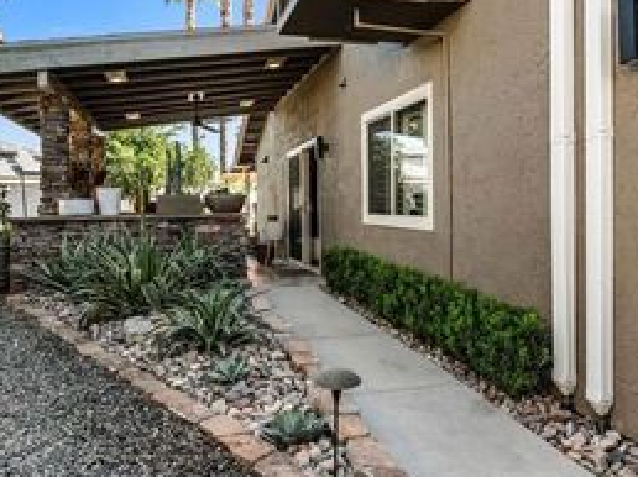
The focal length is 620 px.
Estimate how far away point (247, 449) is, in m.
3.252
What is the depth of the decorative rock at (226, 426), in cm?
355.5
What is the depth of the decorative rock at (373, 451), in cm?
308.4
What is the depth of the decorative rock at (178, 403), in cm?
393.1
